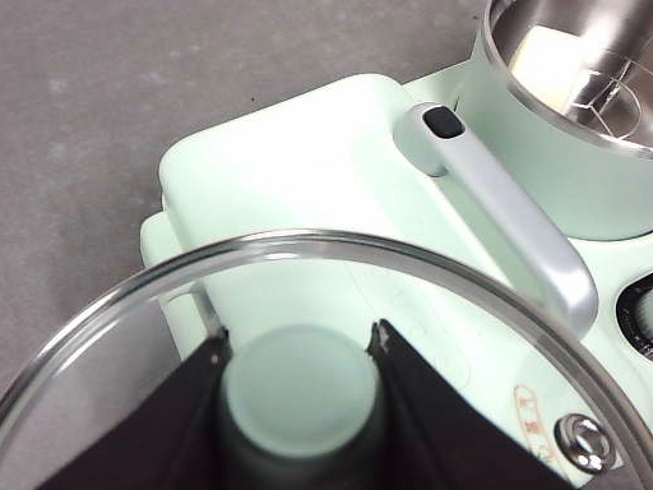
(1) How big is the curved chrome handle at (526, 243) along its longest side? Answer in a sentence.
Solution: I'd put the curved chrome handle at (526, 243) at 0.138 m.
